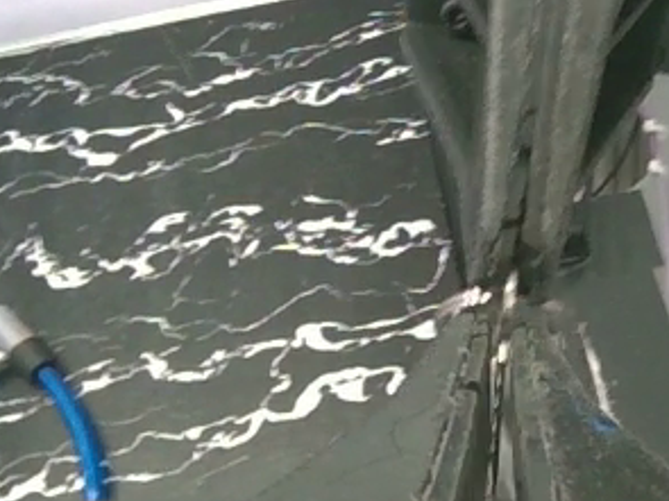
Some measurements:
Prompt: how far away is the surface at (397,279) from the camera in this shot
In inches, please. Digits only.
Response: 25.7

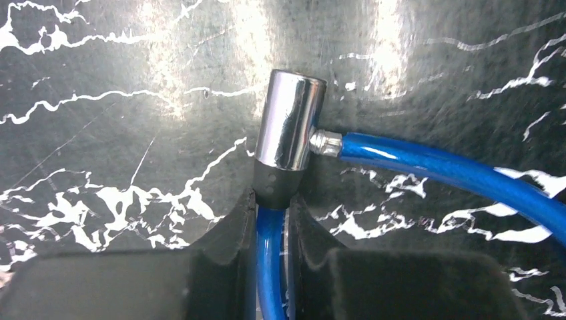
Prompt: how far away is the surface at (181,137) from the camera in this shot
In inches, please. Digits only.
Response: 5.9

